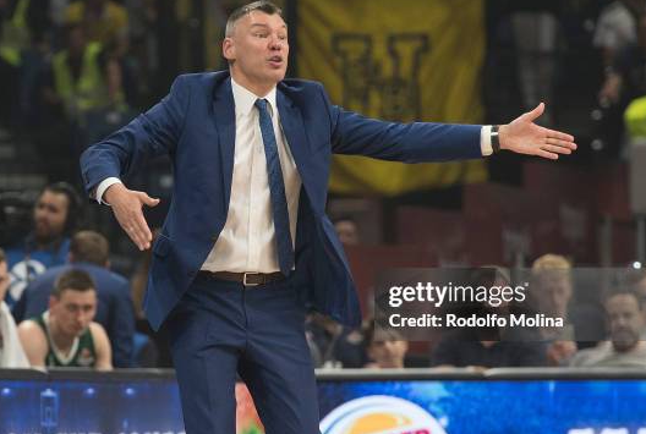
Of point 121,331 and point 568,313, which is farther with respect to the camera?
point 121,331

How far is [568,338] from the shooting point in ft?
51.5

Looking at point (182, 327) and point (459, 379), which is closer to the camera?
point (182, 327)

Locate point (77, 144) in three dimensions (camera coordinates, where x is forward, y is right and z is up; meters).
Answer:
(29.57, -2.01, 0.59)

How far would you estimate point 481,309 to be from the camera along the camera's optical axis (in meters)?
15.2

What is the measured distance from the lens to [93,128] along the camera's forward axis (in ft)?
96.1

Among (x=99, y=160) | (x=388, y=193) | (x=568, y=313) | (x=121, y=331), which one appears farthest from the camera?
(x=388, y=193)

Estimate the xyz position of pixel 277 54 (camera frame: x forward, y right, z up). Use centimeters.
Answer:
(1225, -16, 55)

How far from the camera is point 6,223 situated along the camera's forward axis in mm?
22663

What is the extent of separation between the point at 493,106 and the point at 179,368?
18621 millimetres

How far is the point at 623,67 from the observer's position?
1168 inches

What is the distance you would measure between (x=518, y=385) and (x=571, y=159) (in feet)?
49.8

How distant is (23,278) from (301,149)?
9.22m

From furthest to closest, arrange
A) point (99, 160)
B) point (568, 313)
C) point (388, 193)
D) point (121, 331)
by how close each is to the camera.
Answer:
point (388, 193)
point (121, 331)
point (568, 313)
point (99, 160)

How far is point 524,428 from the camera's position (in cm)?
1582

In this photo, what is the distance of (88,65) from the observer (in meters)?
30.7

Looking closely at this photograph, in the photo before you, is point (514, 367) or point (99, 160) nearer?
point (99, 160)

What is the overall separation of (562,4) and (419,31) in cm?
189

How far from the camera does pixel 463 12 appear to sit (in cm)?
3080

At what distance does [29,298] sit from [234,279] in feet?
24.9

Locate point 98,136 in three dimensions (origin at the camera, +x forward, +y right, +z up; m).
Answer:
(29.26, -1.82, 0.65)

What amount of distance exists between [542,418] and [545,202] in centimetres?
1449

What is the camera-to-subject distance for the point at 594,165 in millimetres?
30511
